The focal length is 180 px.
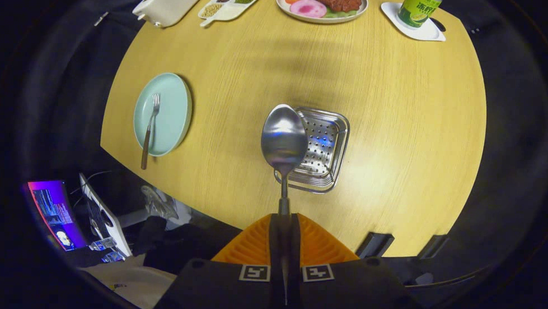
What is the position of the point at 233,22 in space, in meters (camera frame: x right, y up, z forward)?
(-0.104, 0.356, 0.319)

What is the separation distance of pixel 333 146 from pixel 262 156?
0.404 ft

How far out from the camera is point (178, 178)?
0.379 meters

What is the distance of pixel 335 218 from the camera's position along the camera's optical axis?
0.938 ft

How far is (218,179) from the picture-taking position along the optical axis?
34.9 cm

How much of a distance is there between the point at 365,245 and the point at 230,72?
45.7cm

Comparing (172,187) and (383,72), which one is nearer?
(383,72)

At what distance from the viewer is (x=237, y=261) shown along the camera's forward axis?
7.8 centimetres

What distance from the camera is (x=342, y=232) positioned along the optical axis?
284mm

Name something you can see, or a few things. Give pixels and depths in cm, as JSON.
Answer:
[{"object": "pale green plate", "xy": [173, 104], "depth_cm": 36.1}, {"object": "silver fork", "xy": [150, 128], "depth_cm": 37.9}, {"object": "perforated steel cutlery holder", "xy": [326, 151], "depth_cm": 27.7}, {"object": "shiny metal spoon", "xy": [284, 141], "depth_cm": 15.8}]

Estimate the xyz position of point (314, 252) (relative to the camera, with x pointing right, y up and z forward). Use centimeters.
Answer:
(2.1, -6.2, 8.7)

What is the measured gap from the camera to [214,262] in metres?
0.069

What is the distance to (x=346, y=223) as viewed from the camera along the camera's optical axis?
0.281 metres

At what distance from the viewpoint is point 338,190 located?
0.282 m

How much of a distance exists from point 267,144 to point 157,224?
1.044 meters

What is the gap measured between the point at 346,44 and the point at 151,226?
3.915ft

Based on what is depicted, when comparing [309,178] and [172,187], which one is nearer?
[309,178]

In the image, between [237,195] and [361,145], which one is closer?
[361,145]
